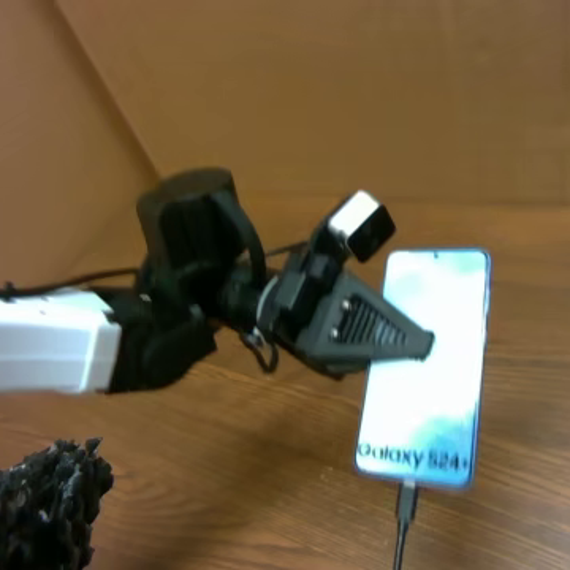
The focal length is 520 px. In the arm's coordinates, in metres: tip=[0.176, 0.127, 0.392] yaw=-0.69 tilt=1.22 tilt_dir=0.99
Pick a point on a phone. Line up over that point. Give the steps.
Phone: pixel (423, 393)
Where the gripper would land: below the picture
Error right in the picture ≈ -0.009 m
Error up in the picture ≈ 0.132 m
Picture right, in the arm's axes = (cos(yaw), sin(yaw)) = (cos(-0.69), sin(-0.69)) = (0.771, -0.637)
Picture up, in the arm's axes = (-sin(yaw), cos(yaw)) = (0.637, 0.771)
Move = error right × picture right + error up × picture up = -0.009 × (0.771, -0.637) + 0.132 × (0.637, 0.771) = (0.077, 0.108) m
New position = tip + move = (0.176, 0.127) + (0.077, 0.108) = (0.253, 0.235) m
Distance to move = √(0.077² + 0.108²) = 0.133 m
Lined up before moving (within 0.02 m)? 0.133 ≥ 0.02, so no
